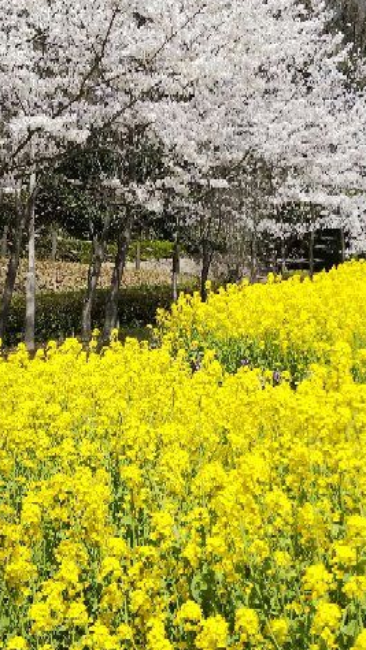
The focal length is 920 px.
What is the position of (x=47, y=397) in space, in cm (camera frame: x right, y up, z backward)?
(-105, -56, -711)

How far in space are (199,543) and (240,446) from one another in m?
0.64

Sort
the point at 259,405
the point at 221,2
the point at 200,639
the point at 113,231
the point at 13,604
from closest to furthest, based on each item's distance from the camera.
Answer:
the point at 200,639 → the point at 13,604 → the point at 259,405 → the point at 221,2 → the point at 113,231

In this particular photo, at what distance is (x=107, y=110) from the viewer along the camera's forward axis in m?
11.2

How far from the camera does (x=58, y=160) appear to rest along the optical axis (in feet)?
33.8

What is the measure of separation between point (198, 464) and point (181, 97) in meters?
9.37

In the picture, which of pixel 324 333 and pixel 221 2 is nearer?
pixel 324 333

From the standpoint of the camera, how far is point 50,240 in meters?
27.7

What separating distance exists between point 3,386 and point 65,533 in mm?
2599

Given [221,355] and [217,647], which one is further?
[221,355]

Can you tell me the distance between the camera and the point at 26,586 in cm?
453

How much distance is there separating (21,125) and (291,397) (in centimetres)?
468

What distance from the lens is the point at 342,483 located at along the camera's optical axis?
188 inches

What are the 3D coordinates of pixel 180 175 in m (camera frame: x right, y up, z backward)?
(-0.05, 2.55, -15.60)

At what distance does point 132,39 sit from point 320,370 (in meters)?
5.25

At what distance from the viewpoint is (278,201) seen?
19920 mm

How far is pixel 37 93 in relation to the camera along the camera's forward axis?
11159 mm

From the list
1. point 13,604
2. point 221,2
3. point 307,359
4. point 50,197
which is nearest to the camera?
point 13,604

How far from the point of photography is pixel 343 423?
16.9 ft

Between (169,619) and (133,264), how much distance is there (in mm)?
24990

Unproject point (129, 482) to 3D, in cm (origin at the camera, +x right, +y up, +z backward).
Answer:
(-30, -87, -513)

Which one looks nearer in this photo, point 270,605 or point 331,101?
point 270,605

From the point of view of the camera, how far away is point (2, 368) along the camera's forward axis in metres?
7.42
